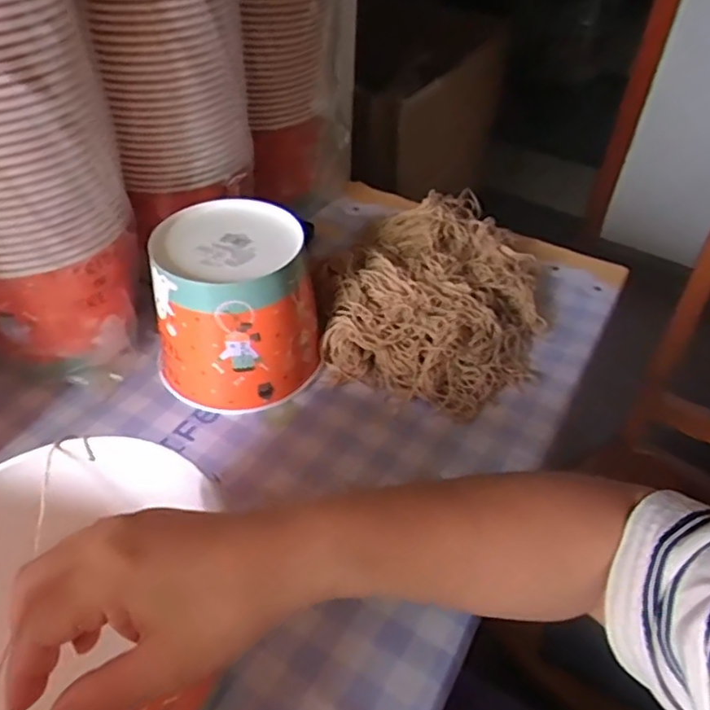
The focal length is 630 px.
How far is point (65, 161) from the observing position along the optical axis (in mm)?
471

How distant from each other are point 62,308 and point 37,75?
0.192 metres

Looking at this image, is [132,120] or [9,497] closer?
[9,497]

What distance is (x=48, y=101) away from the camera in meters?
0.440

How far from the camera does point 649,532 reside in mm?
318

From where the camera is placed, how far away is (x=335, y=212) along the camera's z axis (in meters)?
0.854

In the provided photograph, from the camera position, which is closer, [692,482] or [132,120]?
[132,120]

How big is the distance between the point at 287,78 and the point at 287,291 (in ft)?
1.102

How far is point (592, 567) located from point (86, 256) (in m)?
0.439

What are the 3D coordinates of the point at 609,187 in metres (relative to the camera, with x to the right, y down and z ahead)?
(0.866, -0.570, 2.107)

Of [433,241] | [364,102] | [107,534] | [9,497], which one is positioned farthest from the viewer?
[364,102]

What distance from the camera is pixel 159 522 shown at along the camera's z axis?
0.268m

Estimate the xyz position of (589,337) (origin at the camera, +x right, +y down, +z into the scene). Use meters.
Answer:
(0.265, -0.020, 0.702)

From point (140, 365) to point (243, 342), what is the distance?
14.9 cm

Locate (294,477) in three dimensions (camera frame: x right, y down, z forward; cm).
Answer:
(-5.1, 10.4, 53.3)

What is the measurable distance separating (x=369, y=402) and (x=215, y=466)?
154mm

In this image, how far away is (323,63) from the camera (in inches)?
28.52

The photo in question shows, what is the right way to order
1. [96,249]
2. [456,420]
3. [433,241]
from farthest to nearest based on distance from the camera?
[433,241]
[456,420]
[96,249]

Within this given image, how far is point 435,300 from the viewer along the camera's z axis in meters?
0.616

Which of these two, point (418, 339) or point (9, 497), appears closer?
point (9, 497)

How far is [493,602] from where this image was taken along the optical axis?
1.077 feet

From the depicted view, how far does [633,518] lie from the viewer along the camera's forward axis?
33.1 cm

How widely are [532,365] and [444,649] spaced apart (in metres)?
0.314
